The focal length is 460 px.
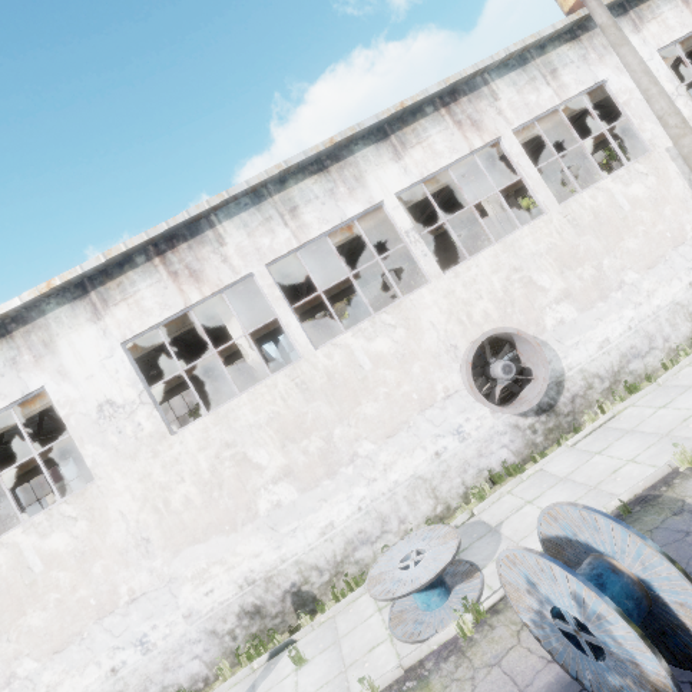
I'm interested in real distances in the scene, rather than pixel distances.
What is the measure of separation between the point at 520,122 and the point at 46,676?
18.5 meters

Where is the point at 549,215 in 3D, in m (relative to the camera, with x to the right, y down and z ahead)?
(5.80, -3.76, 13.07)

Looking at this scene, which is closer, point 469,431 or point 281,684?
point 281,684

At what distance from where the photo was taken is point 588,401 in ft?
41.8

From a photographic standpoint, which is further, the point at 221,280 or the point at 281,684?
the point at 221,280

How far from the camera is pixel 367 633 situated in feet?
30.9

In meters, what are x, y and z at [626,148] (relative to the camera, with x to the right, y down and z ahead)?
(21.31, -15.13, 34.61)

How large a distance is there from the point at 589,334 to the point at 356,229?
25.4 feet

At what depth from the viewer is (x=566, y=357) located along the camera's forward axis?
12.8m

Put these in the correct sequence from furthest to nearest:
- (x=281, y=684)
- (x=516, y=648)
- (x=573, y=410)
(x=573, y=410), (x=281, y=684), (x=516, y=648)

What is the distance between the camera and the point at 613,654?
16.1 ft

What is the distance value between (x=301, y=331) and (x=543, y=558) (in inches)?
315

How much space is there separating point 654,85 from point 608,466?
7691 millimetres

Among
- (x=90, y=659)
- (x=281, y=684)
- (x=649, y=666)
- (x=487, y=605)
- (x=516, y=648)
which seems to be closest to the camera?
(x=649, y=666)

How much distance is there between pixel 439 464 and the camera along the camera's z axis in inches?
475

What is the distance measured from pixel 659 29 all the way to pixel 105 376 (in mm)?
19261

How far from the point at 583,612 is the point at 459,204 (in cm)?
3082

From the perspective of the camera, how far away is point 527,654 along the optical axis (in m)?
6.85

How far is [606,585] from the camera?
17.4ft

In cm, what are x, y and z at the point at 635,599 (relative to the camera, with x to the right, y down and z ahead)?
(314, 274, 523)

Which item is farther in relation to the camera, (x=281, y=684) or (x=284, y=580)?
(x=284, y=580)

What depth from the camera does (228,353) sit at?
26542 millimetres

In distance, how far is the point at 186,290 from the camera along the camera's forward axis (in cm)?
1157
